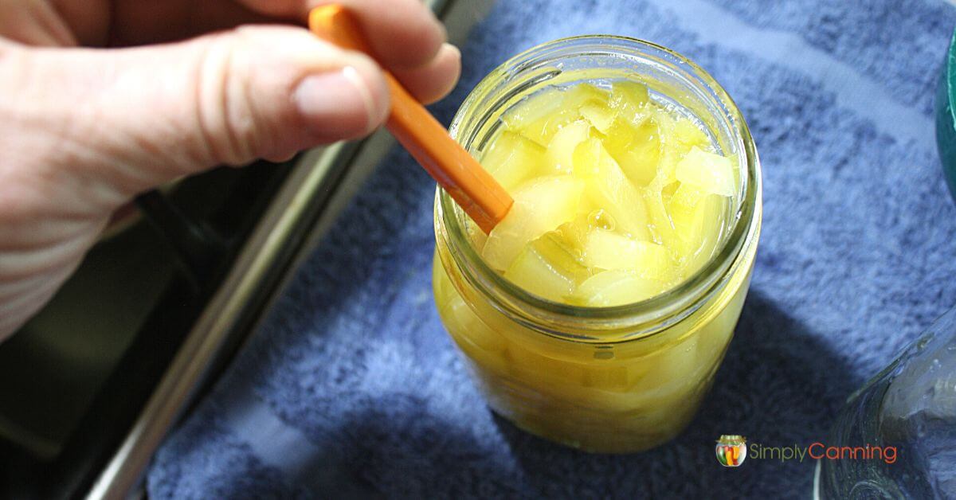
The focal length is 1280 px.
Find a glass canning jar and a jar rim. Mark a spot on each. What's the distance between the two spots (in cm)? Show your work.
Glass canning jar: pixel (616, 342), depth ≈ 31.0 cm
Jar rim: pixel (624, 313), depth ≈ 29.6 cm
Difference in the image plane ≈ 0.8 cm
Depth difference = 31.0 − 29.6 = 1.4 cm
Distance = √(difference in the image plane² + depth difference²) = √(0.8² + 1.4²) = 1.6 cm
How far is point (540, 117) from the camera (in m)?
0.339
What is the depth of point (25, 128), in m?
0.294
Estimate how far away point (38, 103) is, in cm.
29.2
